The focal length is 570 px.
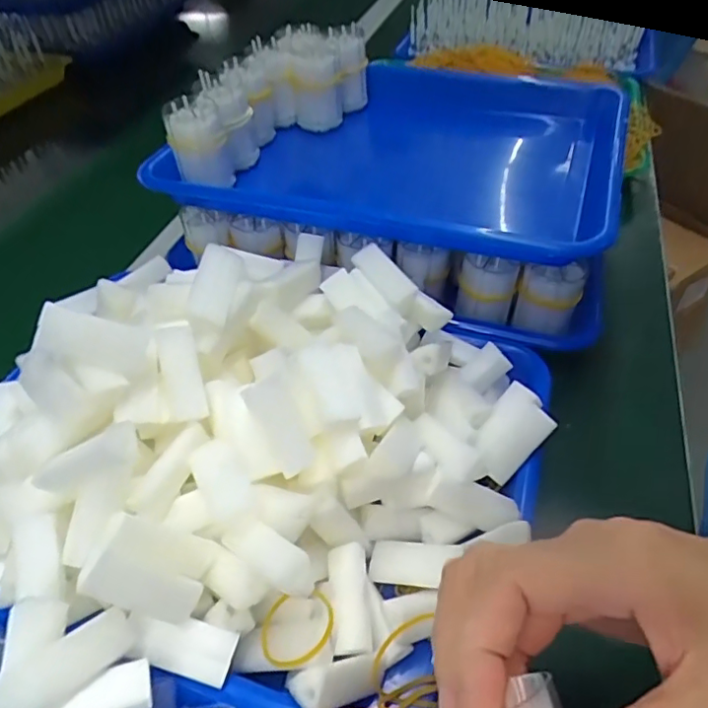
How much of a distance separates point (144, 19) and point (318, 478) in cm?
91.8

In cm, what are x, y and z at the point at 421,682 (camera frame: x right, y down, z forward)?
(3.1, 14.9, 26.0)

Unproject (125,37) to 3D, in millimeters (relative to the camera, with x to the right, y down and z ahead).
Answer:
(-351, -487, 881)

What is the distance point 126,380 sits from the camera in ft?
0.852

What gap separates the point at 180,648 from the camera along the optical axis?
9.15 inches

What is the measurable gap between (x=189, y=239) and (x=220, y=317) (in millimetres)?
171

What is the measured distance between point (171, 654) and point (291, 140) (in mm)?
402

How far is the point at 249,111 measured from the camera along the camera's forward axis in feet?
1.428

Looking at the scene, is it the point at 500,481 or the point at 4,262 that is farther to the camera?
the point at 4,262

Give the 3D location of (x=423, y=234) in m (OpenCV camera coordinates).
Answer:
(0.043, -0.075, 0.356)

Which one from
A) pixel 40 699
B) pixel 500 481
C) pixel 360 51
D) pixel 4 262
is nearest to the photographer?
pixel 40 699

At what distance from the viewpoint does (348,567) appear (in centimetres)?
28.1

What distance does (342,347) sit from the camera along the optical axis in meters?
0.290

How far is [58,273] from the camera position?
3.087 feet

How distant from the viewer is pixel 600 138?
0.475m

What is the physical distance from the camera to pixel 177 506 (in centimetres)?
26.6

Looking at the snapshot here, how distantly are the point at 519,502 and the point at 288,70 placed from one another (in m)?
0.380

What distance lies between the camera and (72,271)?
0.943 metres

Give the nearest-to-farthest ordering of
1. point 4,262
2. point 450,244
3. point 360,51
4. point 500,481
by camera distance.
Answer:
point 500,481 < point 450,244 < point 360,51 < point 4,262

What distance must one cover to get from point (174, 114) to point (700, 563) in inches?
15.09

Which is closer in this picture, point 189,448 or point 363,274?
point 189,448

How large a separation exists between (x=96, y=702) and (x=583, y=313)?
34.7 cm
